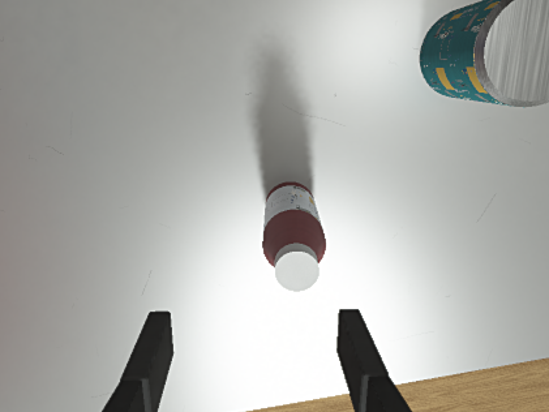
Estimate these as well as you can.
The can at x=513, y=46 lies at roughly two hundred fifty-three millimetres from the camera.
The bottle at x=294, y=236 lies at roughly two hundred eighty-five millimetres from the camera.
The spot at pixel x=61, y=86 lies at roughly three hundred sixty-four millimetres from the camera.
